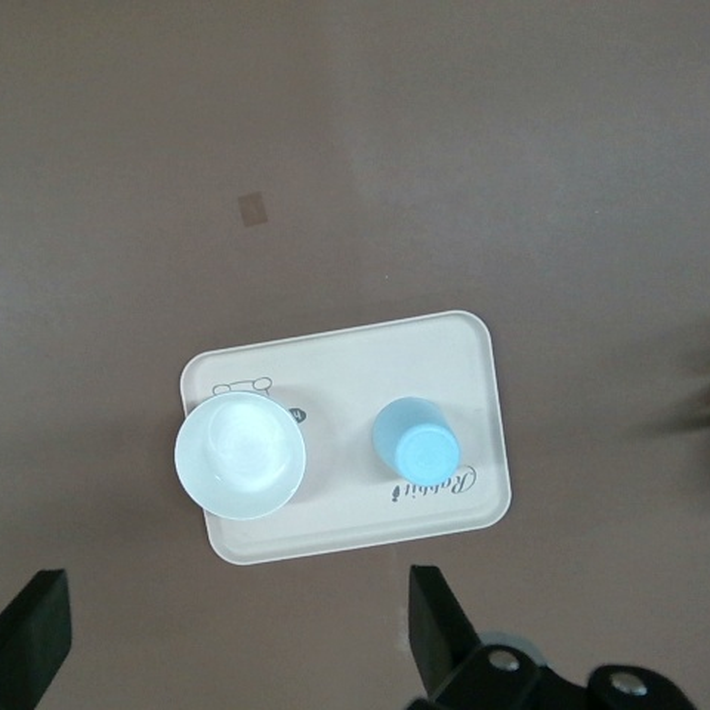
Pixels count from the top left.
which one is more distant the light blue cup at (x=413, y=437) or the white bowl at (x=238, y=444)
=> the white bowl
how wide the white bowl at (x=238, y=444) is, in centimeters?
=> 12.1 centimeters
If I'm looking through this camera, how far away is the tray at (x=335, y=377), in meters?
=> 0.571 meters
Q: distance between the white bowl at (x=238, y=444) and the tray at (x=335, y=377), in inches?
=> 4.5 inches
